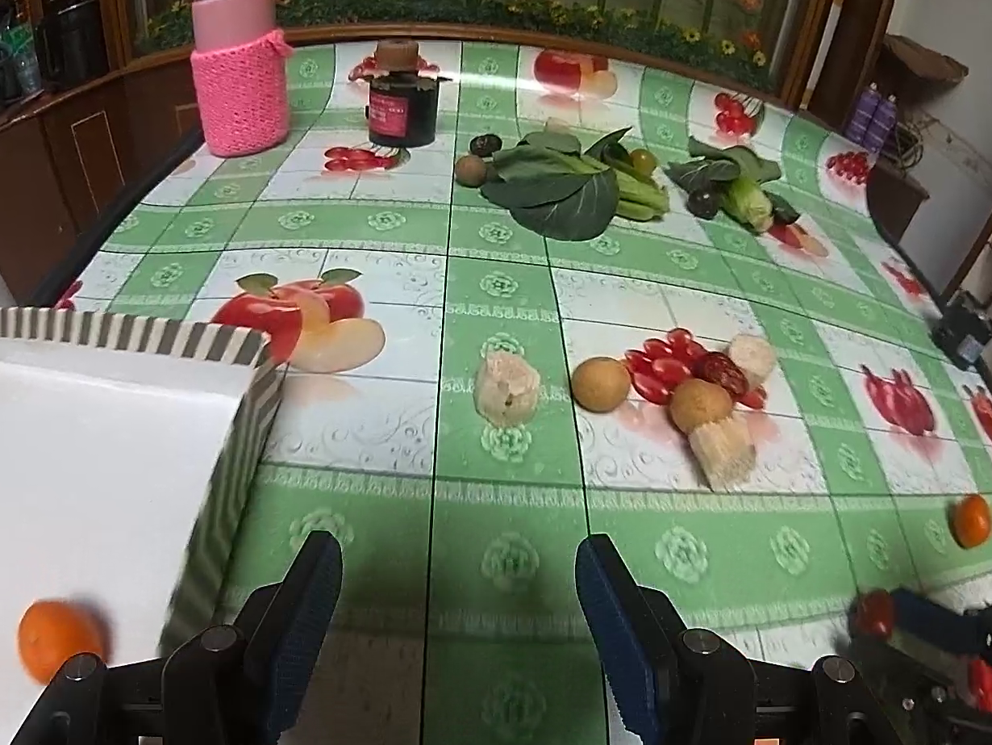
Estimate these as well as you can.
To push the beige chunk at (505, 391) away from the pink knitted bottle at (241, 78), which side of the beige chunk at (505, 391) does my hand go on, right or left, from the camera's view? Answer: left
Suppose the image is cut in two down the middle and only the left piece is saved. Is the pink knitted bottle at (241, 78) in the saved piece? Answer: yes
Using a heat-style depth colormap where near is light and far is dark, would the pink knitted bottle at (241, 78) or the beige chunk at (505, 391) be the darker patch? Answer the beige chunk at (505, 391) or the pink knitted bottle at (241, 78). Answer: the pink knitted bottle
